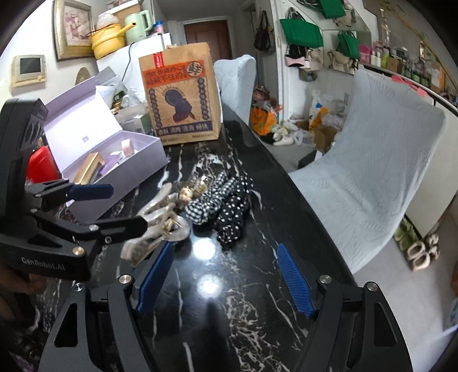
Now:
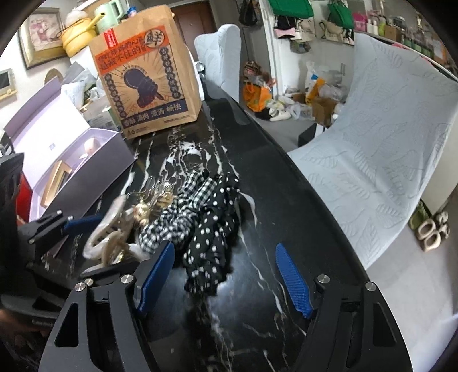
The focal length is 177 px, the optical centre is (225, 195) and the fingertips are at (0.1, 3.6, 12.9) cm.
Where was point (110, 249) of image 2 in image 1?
[162, 219]
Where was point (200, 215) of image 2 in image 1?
[227, 198]
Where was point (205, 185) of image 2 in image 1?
[230, 181]
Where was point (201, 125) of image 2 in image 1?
[222, 143]
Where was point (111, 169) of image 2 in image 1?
[150, 166]
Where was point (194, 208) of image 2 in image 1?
[223, 194]
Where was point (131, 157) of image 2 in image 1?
[165, 159]
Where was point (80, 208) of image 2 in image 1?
[118, 193]
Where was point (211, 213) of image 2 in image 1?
[235, 196]
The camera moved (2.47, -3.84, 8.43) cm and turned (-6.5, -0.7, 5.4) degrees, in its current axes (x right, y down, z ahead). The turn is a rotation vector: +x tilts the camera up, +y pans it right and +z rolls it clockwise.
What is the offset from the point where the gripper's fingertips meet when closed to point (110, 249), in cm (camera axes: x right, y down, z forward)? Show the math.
In image 1: (162, 219)
Lens distortion: too large to triangulate
Depth ≈ 11.0 cm
Right of the camera ≈ -8.8 cm
Down from the camera ≈ 4.1 cm
Offset = (right, down, depth) - fingertips = (-8.8, 4.1, 11.0) - (0.1, 3.6, 12.9) = (-8.9, 0.5, -1.9) cm
Between the fingers? no
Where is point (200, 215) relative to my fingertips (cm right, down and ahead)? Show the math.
In image 1: (227, 198)
Lens distortion: small
Without the rotation = (227, 198) rotated by (6.5, 0.7, -5.4) degrees = (229, 178)
Parallax in y = 178 - 215 = -37 px
Pixels from centre = 178 - 195 = -17 px
Depth = (focal length * move down - pixels from centre * move ahead) / parallax = (177 * (-3.84) - (-17) * 8.43) / (-37) = (-679.68 - (-143.31)) / (-37) = -536.37 / (-37) = 14.5 cm
Right of the camera = (x - centre x) * depth / focal length = (200 - 225) * 14.5 / 177 = -2.0 cm
Down from the camera = (y - centre y) * depth / focal length = (215 - 195) * 14.5 / 177 = 1.6 cm
Offset = (right, down, depth) - fingertips = (-2.0, 1.6, 14.5) - (0.1, 3.6, 12.9) = (-2.1, -2.0, 1.6) cm
Between the fingers? no
